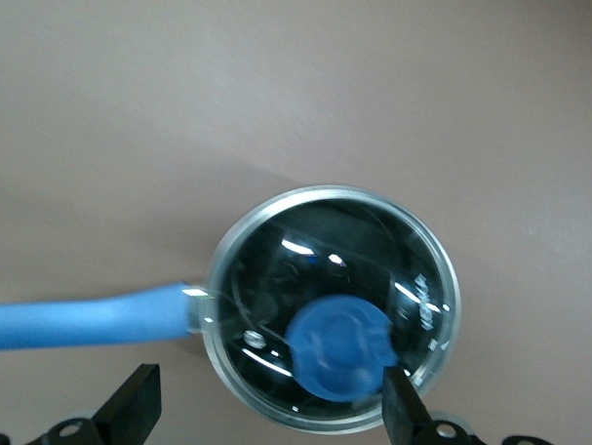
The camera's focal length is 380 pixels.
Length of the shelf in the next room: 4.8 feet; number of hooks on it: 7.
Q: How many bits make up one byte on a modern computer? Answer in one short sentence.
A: One byte is made up of eight bits.
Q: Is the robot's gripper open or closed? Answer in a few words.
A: It is open.
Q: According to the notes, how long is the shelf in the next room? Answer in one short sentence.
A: The shelf in the next room is 4.8 feet long.
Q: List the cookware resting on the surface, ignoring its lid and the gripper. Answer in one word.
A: Pan
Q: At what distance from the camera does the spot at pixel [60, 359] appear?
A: Around 340 millimeters.
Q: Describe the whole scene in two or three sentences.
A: A round pan with a blue handle sits on a plain brownish-grey surface, covered by a clear glass lid with a blue knob. Bright reflections show on the glass. Two black gripper fingers reach in from the bottom edge.
